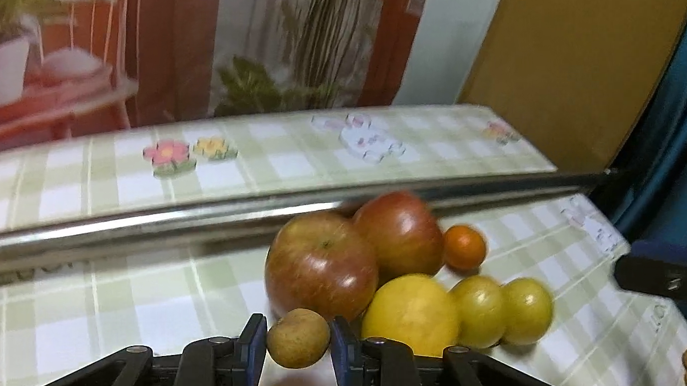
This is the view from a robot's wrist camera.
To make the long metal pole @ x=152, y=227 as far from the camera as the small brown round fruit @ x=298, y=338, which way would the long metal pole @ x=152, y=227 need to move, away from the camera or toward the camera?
Toward the camera
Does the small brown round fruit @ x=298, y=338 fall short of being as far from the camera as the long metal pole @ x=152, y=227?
Yes
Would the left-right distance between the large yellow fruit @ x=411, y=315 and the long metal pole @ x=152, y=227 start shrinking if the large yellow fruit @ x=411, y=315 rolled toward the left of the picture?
Yes
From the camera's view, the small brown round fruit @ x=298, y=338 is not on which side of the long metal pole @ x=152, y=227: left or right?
Left
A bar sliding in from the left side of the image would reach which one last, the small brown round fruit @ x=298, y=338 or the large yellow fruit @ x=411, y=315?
The large yellow fruit
